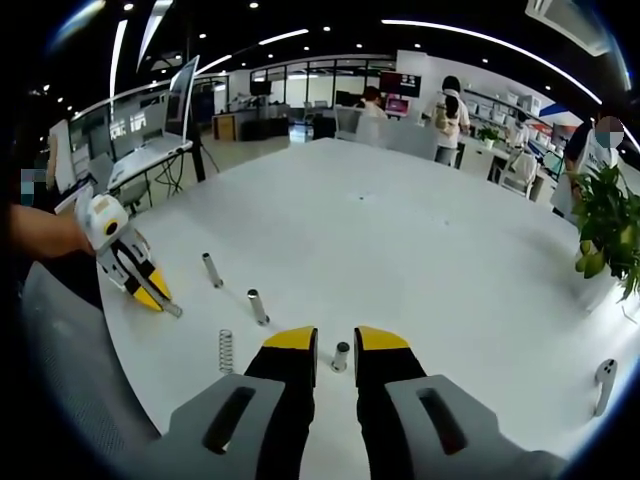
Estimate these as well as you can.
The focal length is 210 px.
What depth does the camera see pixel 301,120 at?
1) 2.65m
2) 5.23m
2
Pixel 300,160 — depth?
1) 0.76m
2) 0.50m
1
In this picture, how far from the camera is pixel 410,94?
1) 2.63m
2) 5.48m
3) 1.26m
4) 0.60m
1
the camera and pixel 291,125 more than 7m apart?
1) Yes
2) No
2
